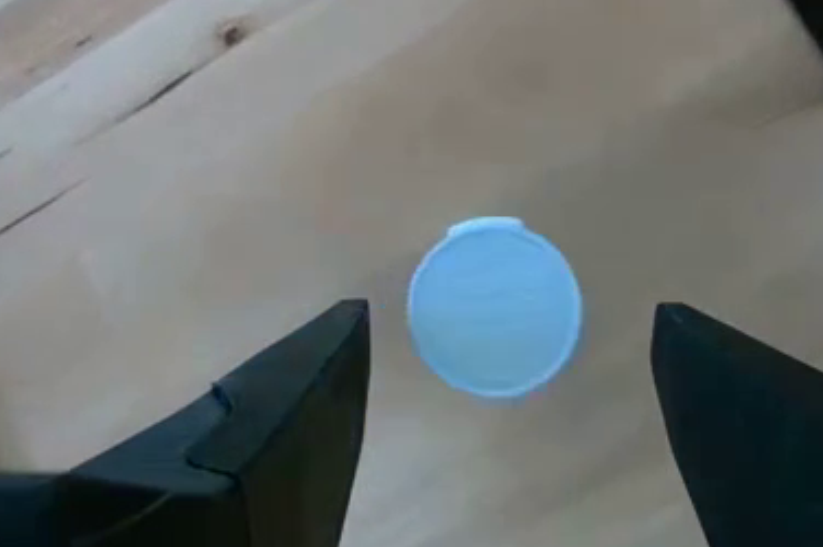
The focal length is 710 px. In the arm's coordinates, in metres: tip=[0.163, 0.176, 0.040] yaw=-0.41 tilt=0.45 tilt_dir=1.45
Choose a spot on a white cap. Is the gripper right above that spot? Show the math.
White cap: at (491, 296)
Spot straight below the gripper: (525, 337)
Offset right in the image ≈ -0.005 m
Offset up in the image ≈ 0.007 m
Image right, in the arm's axes = (cos(yaw), sin(yaw)) = (cos(-0.41), sin(-0.41)) = (0.917, -0.399)
Image up, in the arm's axes = (-sin(yaw), cos(yaw)) = (0.399, 0.917)
Move = offset right * image right + offset up * image up = -0.005 * (0.917, -0.399) + 0.007 * (0.399, 0.917) = (-0.002, 0.008) m
Goal = tip + move = (0.163, 0.176) + (-0.002, 0.008) = (0.161, 0.184) m
Distance to move = sqrt((-0.002)^2 + 0.008^2) = 0.008 m
Lined up (within 0.02 m)? 0.008 < 0.02, so yes
